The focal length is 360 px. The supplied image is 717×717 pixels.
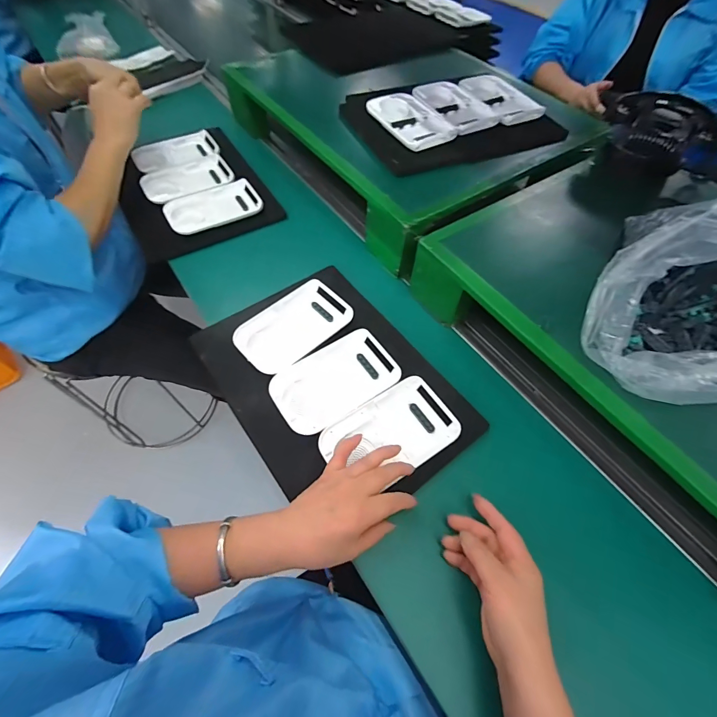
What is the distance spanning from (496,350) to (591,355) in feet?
0.53

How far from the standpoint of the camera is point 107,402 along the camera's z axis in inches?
46.20

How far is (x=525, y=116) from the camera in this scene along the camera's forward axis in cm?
62.8

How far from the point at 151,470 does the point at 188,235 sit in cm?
85.8

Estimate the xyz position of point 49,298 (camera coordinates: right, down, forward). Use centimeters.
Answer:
(-53.7, -10.4, 62.4)

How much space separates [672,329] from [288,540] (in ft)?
1.52

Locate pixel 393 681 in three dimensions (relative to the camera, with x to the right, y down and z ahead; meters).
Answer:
(0.036, 0.332, 0.369)

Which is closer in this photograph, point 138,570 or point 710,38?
point 138,570

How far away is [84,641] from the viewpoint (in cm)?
24.0

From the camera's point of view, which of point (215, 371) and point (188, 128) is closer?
point (215, 371)

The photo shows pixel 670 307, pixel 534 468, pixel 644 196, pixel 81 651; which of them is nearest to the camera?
pixel 81 651

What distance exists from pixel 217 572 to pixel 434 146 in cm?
64.5

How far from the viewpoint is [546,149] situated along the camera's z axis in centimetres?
62.2

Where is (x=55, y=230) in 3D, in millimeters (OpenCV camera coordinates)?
(-413, -174, 489)

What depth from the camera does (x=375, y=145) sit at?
1.945 feet

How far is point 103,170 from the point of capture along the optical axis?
56.0 cm

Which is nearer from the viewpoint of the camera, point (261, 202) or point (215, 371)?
point (215, 371)

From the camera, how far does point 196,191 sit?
66.1cm

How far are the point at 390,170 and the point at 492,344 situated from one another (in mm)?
313

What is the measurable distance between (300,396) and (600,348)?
13.39 inches

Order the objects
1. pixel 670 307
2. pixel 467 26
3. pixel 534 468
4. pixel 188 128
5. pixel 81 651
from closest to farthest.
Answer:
1. pixel 81 651
2. pixel 670 307
3. pixel 534 468
4. pixel 188 128
5. pixel 467 26

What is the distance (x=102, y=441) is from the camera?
1.13m

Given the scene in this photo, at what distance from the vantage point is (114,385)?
1187 mm
